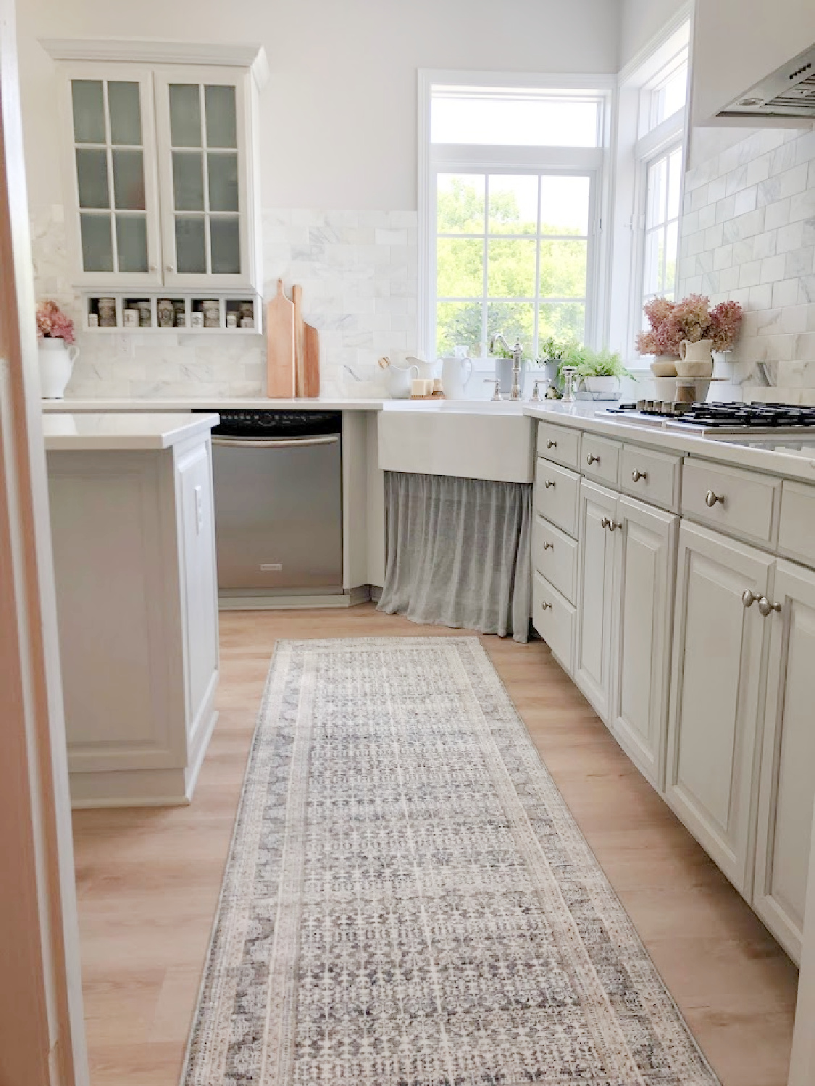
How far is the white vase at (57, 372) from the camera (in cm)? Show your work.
Edge pixels: (56, 338), (58, 399)
True span ≈ 27.5 cm
Span in the image = √((58 − 56)² + (399 − 338)²) = 61 px
Focal length ≈ 890 px
Distance = focal length × true span ÷ span in the image = 890 × 27.5 ÷ 61 = 401.2 cm
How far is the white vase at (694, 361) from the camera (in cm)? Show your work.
Edge pixels: (698, 340), (698, 378)
True span ≈ 11.1 cm
Span in the image = 378 − 340 = 38 px
Distance = focal length × true span ÷ span in the image = 890 × 11.1 ÷ 38 = 260.0 cm
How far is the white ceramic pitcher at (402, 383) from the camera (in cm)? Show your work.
Edge pixels: (383, 371), (418, 371)
True span ≈ 16.6 cm
Span in the image = 418 − 383 = 35 px
Distance = focal length × true span ÷ span in the image = 890 × 16.6 ÷ 35 = 422.1 cm
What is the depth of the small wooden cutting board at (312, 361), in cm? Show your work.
Edge pixels: (311, 325), (311, 398)
True span ≈ 34.7 cm
Span in the image = 398 − 325 = 73 px
Distance = focal length × true span ÷ span in the image = 890 × 34.7 ÷ 73 = 423.1 cm
